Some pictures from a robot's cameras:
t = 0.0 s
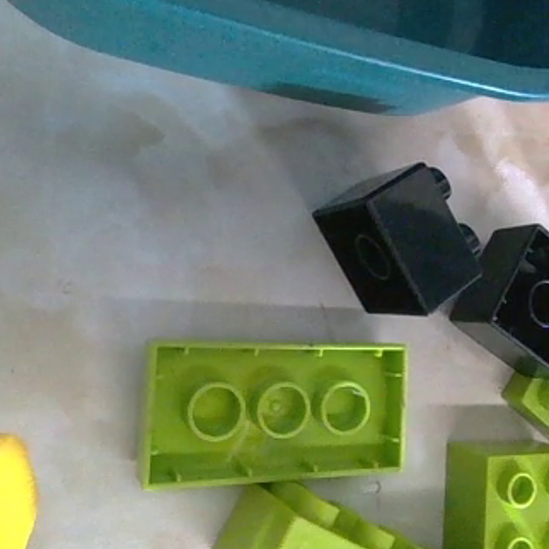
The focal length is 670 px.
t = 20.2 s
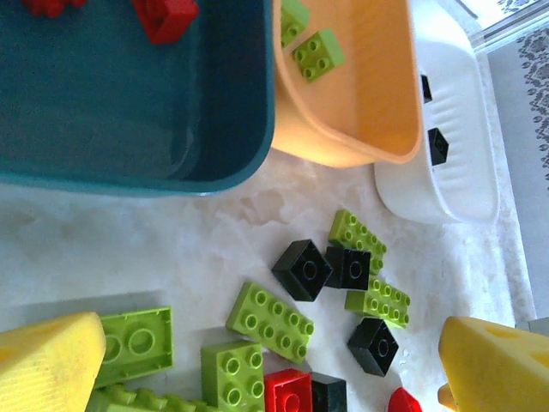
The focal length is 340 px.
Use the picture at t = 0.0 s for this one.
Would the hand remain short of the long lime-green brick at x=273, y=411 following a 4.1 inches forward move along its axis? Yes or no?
No.
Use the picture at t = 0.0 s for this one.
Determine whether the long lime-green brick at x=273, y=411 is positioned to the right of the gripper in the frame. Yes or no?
No.
